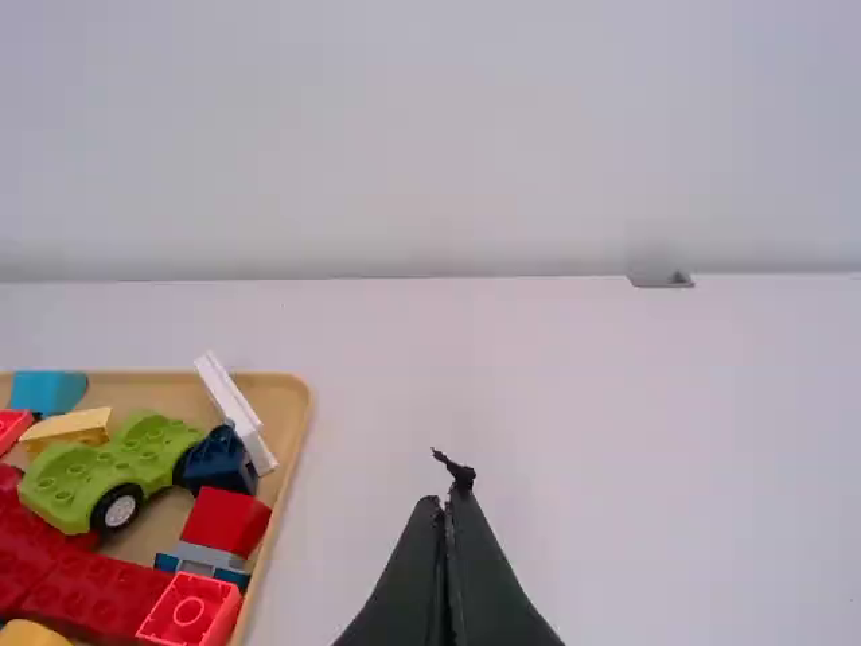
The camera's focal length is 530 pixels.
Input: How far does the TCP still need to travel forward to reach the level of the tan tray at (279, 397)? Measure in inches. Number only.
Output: 10.4
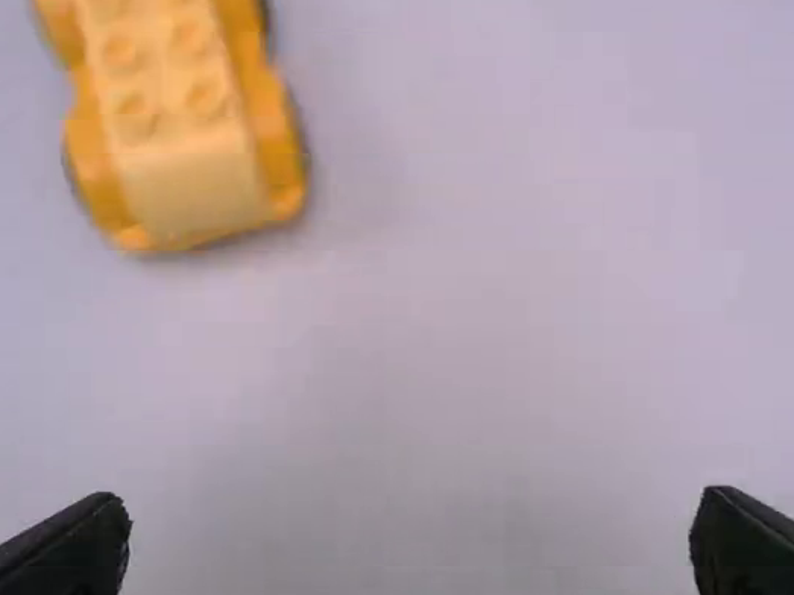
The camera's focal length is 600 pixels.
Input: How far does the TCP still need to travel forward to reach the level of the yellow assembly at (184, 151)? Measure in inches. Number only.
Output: 3.0
